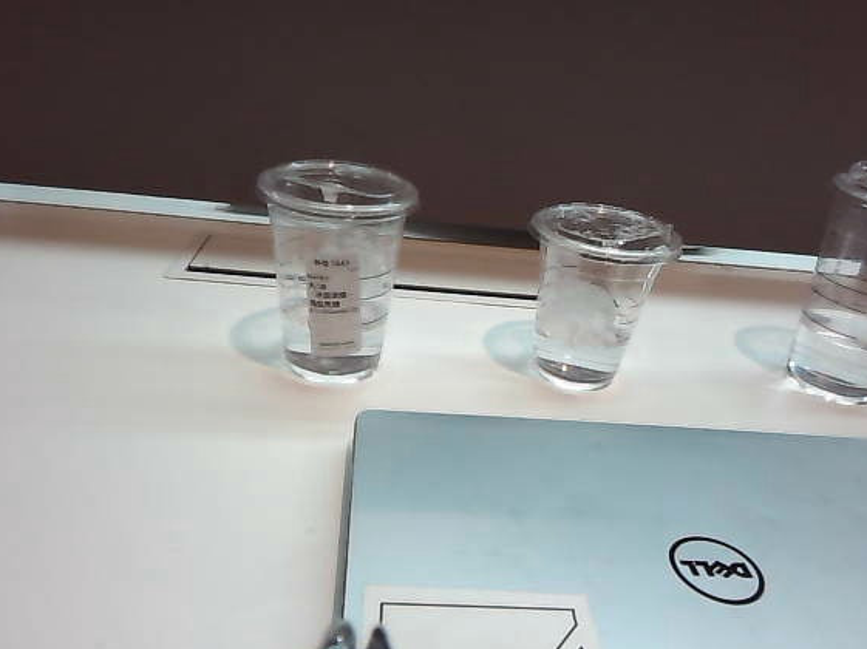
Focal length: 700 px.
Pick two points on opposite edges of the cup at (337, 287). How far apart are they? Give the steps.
Real span: about 14.1 cm
Opposite edges: (337, 161), (337, 382)
Span in the image = 382 - 161 = 221 px
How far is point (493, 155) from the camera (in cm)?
67.2
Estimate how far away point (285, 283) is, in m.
0.43
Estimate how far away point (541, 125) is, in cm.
65.9
